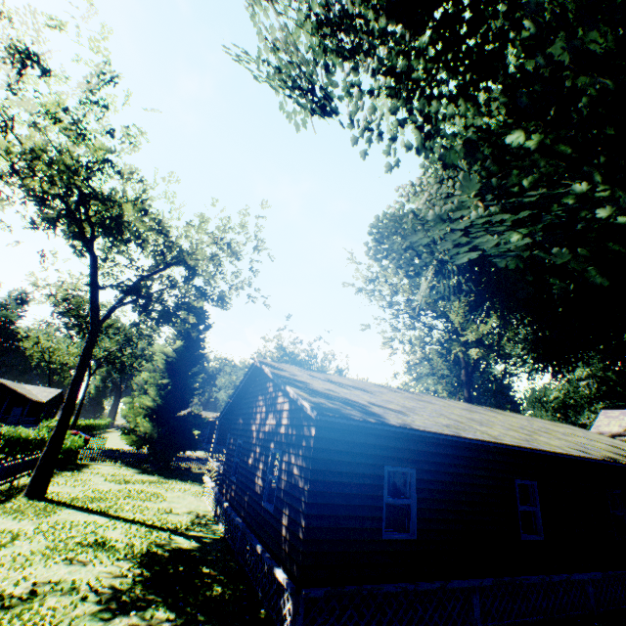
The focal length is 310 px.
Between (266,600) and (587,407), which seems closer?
(266,600)

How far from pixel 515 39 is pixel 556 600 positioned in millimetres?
16623

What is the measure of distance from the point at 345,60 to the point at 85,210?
58.9ft

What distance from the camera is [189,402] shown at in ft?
92.5

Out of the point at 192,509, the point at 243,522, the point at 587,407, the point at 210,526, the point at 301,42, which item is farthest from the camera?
the point at 587,407

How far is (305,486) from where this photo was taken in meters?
7.29

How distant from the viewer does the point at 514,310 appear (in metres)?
14.5

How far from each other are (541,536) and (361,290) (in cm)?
2733

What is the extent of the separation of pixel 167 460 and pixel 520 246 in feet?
91.8

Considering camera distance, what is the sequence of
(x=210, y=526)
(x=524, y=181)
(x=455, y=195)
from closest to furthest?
(x=524, y=181)
(x=455, y=195)
(x=210, y=526)

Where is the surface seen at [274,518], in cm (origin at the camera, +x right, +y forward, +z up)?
(-104, 841, -553)

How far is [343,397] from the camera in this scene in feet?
28.9

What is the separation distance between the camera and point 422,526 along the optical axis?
317 inches

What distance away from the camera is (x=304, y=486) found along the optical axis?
24.0 ft

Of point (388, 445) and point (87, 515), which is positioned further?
point (87, 515)

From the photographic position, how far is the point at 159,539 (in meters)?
11.2

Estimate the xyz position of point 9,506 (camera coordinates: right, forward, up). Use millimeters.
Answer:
(-12341, 12719, -7850)

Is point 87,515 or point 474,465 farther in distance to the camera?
point 87,515

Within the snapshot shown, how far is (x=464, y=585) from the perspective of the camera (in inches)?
313

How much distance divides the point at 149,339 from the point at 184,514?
4019 cm

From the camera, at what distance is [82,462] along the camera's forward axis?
2578 centimetres

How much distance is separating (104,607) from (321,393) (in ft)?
21.8

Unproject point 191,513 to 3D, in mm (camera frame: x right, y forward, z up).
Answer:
(-5869, 15086, -9641)
